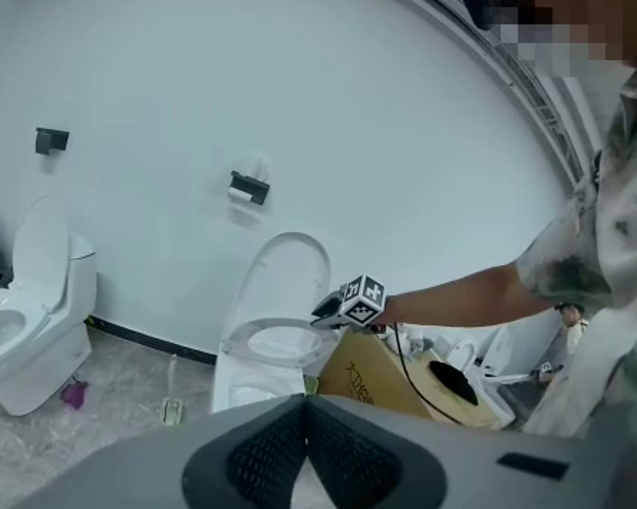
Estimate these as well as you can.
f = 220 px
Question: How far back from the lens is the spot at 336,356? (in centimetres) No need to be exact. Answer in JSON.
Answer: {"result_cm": 133}

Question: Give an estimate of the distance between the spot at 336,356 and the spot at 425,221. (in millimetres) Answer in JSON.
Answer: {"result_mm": 1022}

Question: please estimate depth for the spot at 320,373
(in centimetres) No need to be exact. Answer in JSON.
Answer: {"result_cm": 141}

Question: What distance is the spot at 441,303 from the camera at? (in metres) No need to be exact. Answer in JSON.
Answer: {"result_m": 0.40}

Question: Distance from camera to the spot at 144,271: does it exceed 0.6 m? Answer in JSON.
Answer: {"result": true}

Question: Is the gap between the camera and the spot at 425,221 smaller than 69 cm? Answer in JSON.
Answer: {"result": false}

